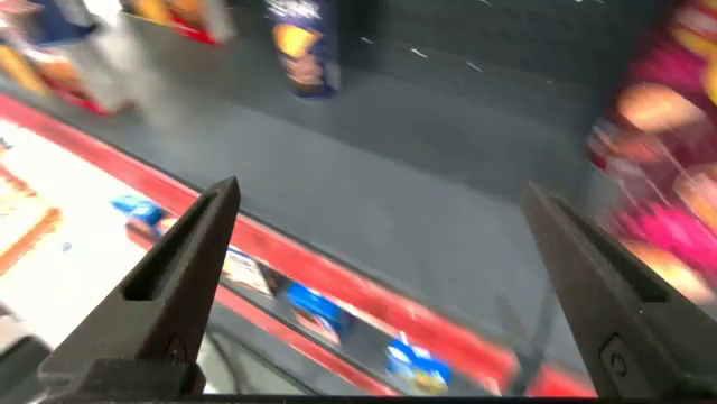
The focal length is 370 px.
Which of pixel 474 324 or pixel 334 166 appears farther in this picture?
pixel 334 166

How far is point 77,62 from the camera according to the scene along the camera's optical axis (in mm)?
449

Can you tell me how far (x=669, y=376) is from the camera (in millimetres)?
64

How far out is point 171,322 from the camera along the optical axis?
7.6 centimetres

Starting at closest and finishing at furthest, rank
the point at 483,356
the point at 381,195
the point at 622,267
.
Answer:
the point at 622,267
the point at 483,356
the point at 381,195

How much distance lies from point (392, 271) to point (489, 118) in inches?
9.48

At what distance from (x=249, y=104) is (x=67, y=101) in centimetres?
27.0

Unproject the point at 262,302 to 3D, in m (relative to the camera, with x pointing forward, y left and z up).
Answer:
(0.700, 0.178, -0.193)

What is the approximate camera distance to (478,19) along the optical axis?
41.3 cm

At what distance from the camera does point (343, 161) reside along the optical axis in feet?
1.40

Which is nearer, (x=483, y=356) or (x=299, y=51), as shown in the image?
(x=483, y=356)

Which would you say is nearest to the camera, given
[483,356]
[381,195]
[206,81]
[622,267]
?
[622,267]

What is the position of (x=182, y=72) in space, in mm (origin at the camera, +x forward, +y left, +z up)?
(540, 258, 192)

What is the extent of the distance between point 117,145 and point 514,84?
19.75 inches

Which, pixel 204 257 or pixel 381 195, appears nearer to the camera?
pixel 204 257

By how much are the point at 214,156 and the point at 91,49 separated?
0.695 feet

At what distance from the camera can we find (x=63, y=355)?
63 millimetres

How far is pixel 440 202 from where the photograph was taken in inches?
15.43

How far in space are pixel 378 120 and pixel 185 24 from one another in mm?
378

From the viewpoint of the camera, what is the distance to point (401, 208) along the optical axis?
39.0cm

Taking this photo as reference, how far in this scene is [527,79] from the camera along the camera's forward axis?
0.44 meters

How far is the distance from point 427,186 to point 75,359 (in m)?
0.37

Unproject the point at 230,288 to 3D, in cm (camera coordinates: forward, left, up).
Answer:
(72.8, 25.0, -17.4)
